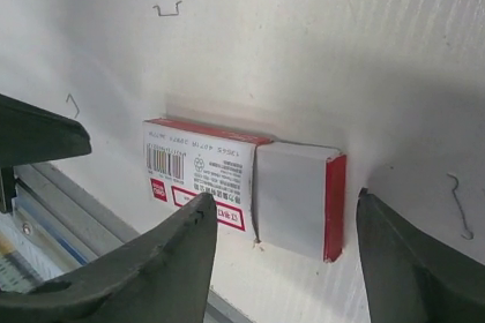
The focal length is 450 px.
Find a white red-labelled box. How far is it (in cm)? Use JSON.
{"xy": [278, 192], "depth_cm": 15.8}
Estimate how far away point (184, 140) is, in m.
0.183
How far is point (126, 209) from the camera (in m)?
0.254
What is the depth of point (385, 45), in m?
0.134
